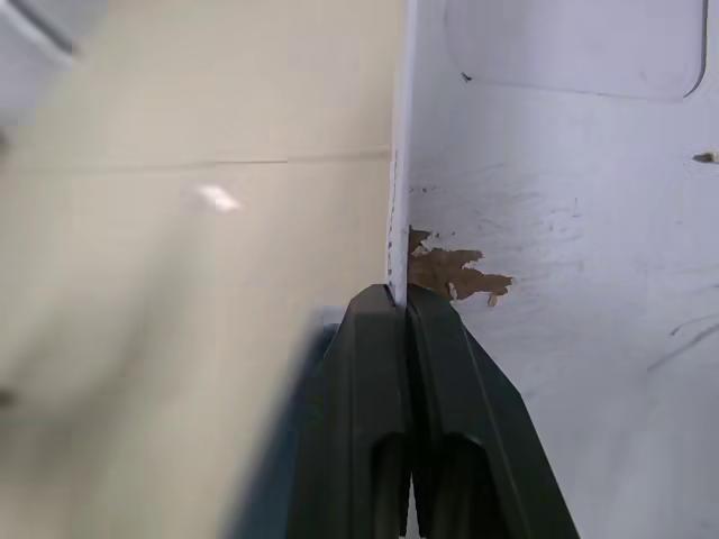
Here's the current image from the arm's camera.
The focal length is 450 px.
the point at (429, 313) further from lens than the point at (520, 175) Nope.
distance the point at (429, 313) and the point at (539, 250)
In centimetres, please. 6.6 cm.
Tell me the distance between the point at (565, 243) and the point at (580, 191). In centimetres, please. 2.0 cm.
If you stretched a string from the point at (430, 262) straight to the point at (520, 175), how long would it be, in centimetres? 4.5 cm.
